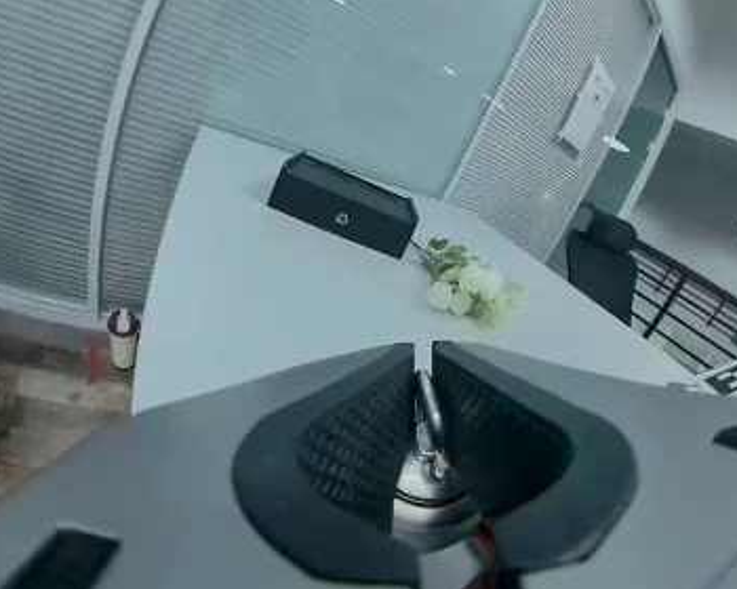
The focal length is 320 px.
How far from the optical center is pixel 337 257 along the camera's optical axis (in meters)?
0.47

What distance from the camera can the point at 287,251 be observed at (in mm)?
424

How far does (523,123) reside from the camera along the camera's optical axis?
109.7 cm

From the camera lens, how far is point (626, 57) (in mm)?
1082

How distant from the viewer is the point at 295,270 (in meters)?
0.40

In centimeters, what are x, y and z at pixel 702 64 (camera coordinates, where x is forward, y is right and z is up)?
(133.8, 291.1, 178.0)

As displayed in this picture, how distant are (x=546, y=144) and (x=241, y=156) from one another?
1.34 meters

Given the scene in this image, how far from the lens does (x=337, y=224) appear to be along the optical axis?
51.3 centimetres

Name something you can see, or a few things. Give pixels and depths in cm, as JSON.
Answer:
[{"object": "black box", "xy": [344, 205], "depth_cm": 49.8}]

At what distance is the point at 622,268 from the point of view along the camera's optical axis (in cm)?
113.8

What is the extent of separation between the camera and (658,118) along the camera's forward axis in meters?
1.69

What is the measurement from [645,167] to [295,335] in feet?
10.09

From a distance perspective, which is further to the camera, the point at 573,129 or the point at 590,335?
the point at 573,129

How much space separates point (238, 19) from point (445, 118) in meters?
0.72

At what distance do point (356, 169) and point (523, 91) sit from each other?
77.1 cm

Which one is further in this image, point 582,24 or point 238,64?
point 582,24

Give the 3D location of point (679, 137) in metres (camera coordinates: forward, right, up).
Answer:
(1.959, 3.041, 1.319)

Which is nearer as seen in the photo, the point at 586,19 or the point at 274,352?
the point at 274,352
